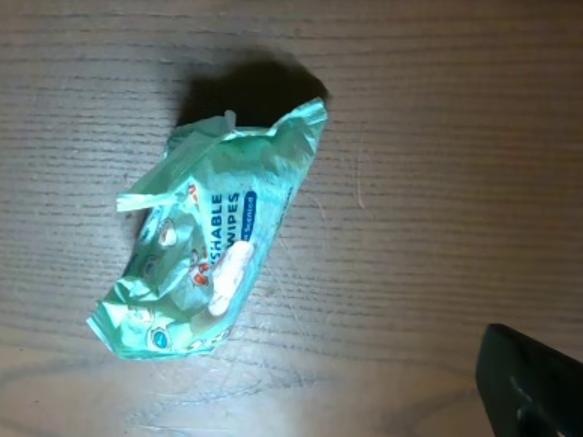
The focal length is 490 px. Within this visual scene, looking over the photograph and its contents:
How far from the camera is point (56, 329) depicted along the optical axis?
0.23 m

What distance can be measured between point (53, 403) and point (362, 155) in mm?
215

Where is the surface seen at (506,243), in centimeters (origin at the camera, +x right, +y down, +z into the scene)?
(8.9, 1.0, 22.1)

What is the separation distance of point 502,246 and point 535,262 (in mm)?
18

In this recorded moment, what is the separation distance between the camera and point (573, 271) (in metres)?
0.23

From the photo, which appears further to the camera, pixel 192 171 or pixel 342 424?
pixel 342 424

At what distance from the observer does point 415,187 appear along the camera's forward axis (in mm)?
206

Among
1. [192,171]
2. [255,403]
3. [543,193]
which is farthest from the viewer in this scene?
[255,403]

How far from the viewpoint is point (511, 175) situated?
20.5 centimetres

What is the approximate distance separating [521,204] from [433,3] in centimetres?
9.0

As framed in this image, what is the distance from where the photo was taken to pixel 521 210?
213 mm

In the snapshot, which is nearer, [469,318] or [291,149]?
[291,149]

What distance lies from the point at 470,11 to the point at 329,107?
2.22 inches

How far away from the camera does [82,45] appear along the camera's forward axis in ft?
0.56

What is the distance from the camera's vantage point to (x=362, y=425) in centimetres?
27.5

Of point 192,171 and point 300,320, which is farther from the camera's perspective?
point 300,320

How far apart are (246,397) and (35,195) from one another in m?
0.15

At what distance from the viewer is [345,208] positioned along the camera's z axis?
0.21 m

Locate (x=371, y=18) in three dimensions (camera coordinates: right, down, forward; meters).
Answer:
(0.027, -0.069, 0.173)

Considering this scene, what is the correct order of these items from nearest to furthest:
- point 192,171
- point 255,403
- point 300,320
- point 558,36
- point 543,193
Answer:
point 192,171, point 558,36, point 543,193, point 300,320, point 255,403

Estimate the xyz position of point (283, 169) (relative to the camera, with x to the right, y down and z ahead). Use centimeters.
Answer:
(-0.3, -1.7, 16.7)

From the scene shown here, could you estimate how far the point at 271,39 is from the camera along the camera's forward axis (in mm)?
174

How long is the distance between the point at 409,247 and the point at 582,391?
5.69 inches
